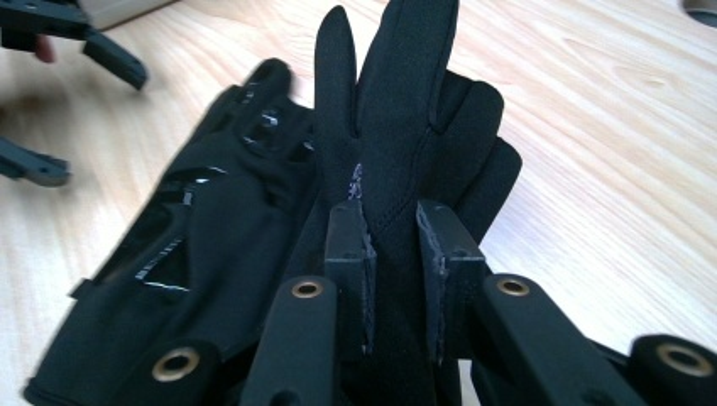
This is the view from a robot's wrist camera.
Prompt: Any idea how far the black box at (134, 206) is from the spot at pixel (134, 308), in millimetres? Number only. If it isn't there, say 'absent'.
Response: absent

Prompt: How far back from the lens is the spot at pixel (672, 276), in millimetres? Number only.
Response: 165

Prompt: Is the spot at pixel (252, 70) more distant from the camera than 400 mm? True or false?
Response: false

Prompt: please estimate depth for the black fabric glove at (398, 127)
Answer in millimetres. Number only. If it isn't there, say 'absent'.
Response: 105

